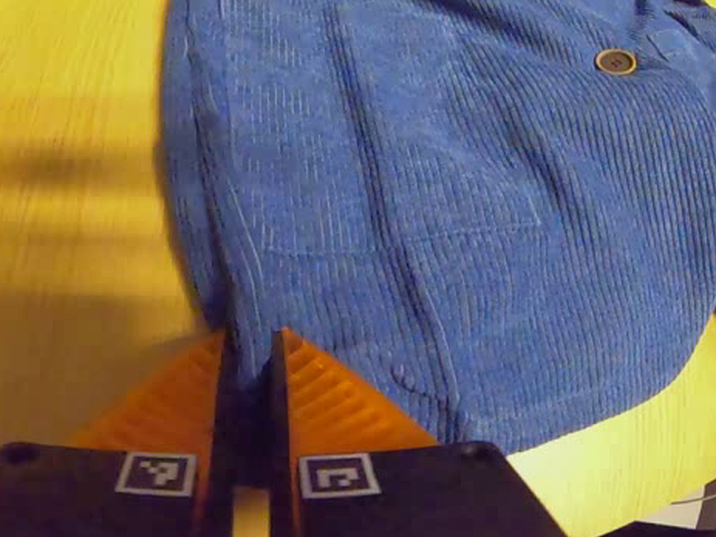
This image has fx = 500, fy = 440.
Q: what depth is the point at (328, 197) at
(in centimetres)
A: Its depth is about 17.2 cm.
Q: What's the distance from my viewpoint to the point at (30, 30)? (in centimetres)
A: The depth is 17.6 cm.
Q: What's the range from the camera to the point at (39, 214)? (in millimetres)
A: About 153 mm from the camera.
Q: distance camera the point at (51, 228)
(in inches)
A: About 6.0 in.
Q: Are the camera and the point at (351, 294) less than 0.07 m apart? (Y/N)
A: N.
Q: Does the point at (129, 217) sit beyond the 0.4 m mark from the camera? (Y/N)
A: N.
